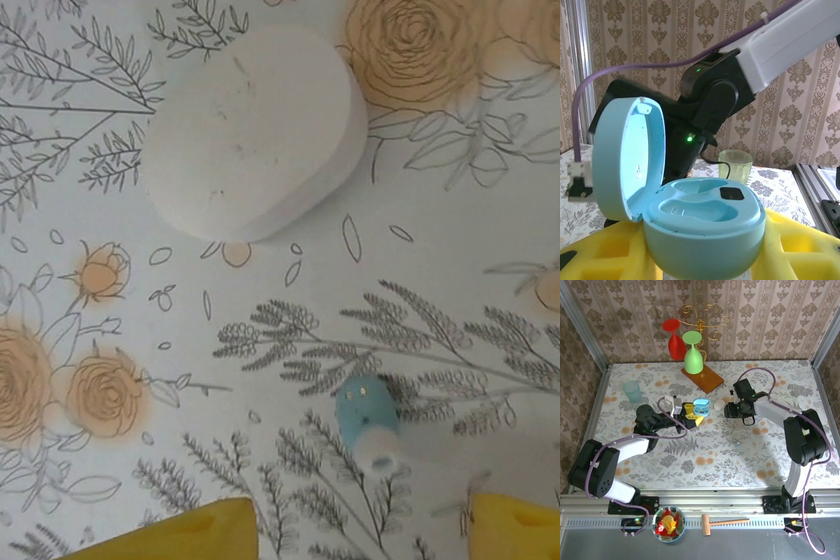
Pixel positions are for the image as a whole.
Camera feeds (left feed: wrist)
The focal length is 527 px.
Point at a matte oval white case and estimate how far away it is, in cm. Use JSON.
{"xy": [253, 128], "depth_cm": 12.3}
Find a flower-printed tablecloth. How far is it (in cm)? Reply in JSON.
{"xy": [58, 269], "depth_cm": 17.0}
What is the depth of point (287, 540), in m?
0.15
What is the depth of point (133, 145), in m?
0.16
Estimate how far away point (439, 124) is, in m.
0.14
